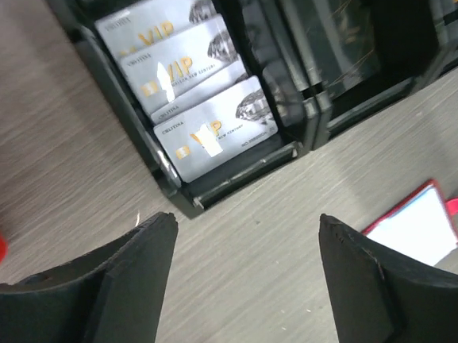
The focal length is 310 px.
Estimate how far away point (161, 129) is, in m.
0.246
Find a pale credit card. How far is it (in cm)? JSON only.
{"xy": [219, 129], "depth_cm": 26.0}
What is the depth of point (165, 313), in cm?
30.8
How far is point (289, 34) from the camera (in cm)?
19.9
